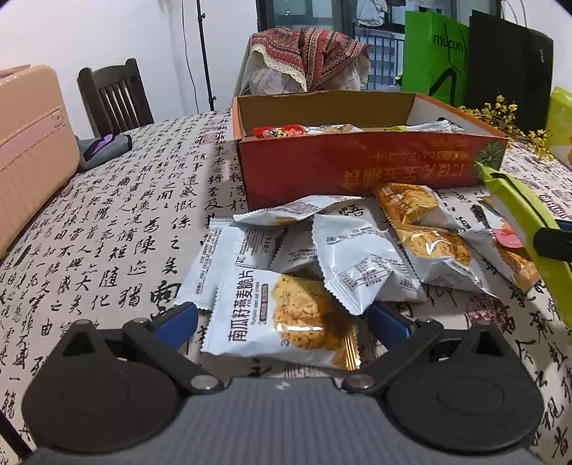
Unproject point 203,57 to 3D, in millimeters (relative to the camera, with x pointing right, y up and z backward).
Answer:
(-498, 1066, -1319)

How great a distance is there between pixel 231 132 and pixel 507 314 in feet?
1.546

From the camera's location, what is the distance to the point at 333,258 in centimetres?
14.5

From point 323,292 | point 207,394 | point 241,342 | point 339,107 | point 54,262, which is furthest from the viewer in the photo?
point 339,107

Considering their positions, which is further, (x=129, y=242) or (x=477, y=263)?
(x=129, y=242)

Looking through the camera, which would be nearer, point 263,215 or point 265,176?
point 263,215

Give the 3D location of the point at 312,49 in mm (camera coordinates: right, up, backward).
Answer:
(110, 761, -926)

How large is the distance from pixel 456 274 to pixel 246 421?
15.8cm

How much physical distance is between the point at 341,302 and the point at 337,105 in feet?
1.235

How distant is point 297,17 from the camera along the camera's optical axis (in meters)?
1.552

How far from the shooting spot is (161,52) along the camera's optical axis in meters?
1.204

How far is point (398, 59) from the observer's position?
3.049 meters

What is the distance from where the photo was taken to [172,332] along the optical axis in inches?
4.03

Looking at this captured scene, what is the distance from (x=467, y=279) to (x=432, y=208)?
74mm

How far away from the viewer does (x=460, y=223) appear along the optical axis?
22.0 cm

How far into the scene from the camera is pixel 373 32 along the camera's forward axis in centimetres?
276.3

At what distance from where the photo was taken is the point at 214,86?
149.4cm

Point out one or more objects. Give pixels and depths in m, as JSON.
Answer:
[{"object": "white crisp packet", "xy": [282, 315], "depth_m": 0.130}]
